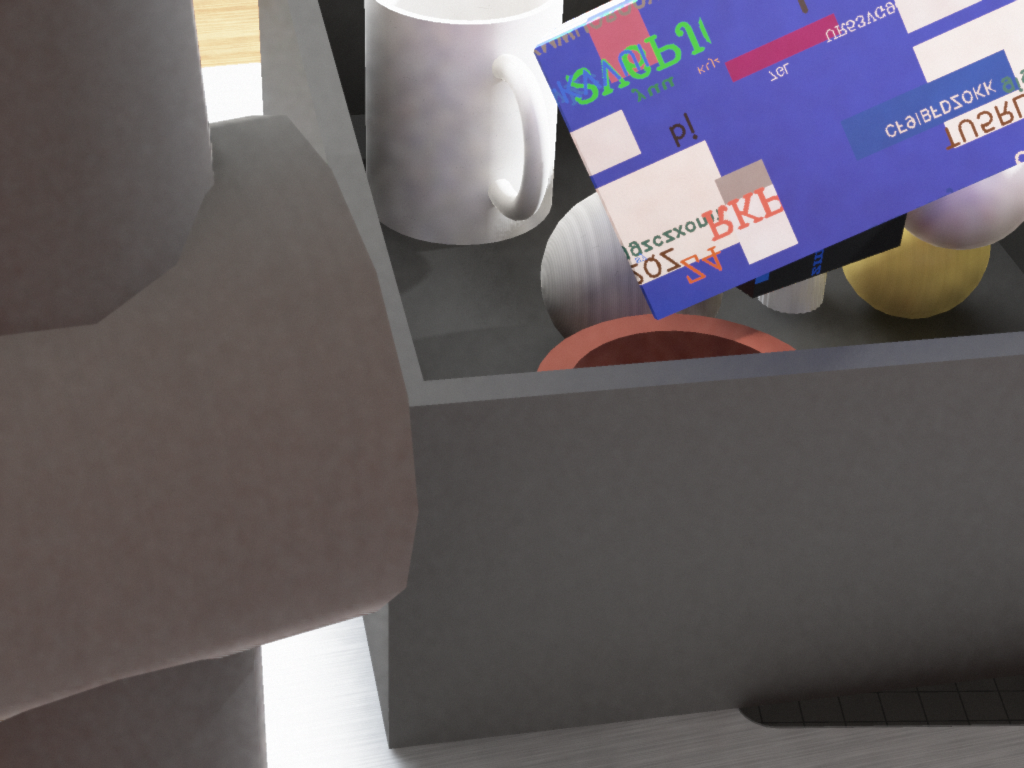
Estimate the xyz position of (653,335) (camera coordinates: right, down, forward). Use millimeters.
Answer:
(47, -16, 642)

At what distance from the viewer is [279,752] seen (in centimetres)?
54.8

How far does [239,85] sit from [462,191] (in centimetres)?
18.3

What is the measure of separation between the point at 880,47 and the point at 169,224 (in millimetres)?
272

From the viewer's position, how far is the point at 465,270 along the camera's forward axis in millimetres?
760

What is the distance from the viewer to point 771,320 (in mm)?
738

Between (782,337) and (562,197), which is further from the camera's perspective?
(562,197)

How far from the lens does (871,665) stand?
569mm

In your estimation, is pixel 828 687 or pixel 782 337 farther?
pixel 782 337

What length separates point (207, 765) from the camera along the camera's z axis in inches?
14.83

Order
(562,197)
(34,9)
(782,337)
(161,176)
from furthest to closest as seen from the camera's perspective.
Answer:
(562,197) → (782,337) → (161,176) → (34,9)

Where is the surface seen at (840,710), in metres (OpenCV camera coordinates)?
(0.097, 0.097, 0.569)

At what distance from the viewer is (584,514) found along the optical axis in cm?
51.3

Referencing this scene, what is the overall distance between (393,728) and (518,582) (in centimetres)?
6.1

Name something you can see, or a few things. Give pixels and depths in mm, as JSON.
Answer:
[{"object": "mug", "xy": [459, 117], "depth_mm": 743}]

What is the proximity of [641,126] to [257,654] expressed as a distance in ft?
0.707

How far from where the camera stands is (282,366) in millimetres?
327

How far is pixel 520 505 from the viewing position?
0.507 m
